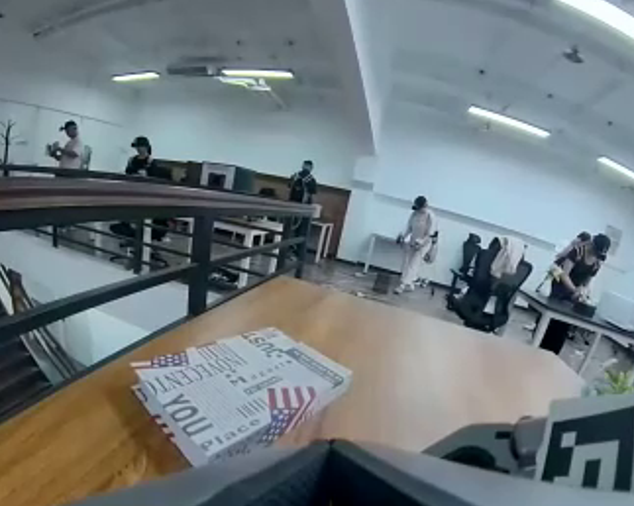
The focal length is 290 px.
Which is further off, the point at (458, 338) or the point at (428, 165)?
point at (428, 165)

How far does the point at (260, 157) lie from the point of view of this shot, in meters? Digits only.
5.77

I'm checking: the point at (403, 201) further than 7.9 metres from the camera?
Nope

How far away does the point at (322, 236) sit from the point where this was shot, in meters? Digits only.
5.53

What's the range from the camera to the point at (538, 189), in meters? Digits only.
4.58

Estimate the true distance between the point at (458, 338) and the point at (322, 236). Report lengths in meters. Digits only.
4.80

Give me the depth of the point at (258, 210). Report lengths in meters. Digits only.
1.21

